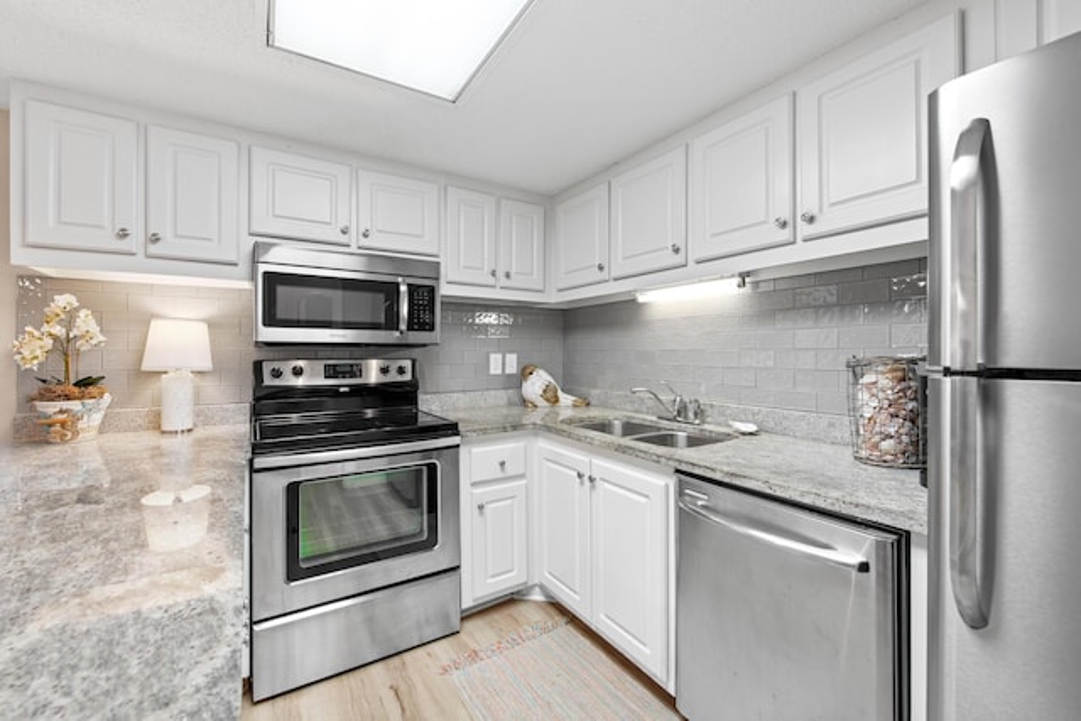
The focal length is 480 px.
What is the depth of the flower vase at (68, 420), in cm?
172.9
